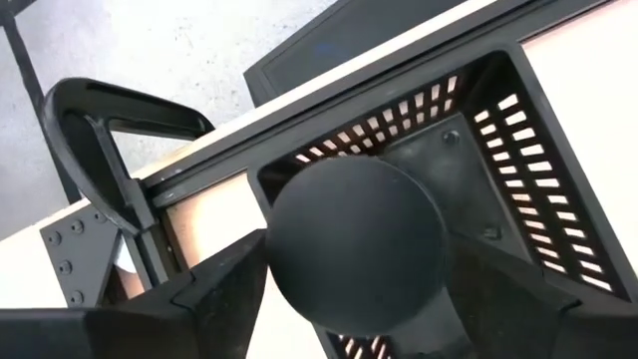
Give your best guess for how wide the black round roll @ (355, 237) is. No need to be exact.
5 cm.
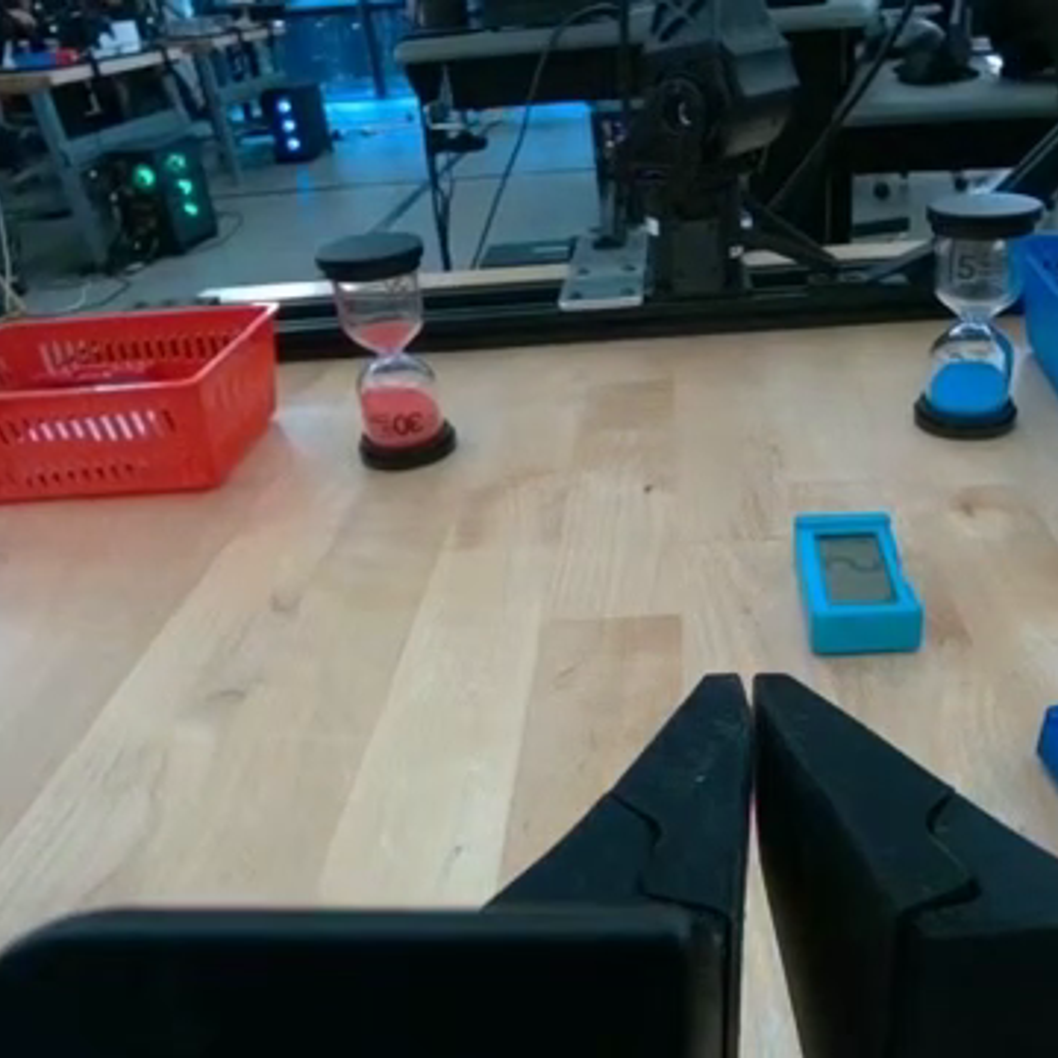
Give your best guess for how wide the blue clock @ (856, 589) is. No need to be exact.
3 cm.
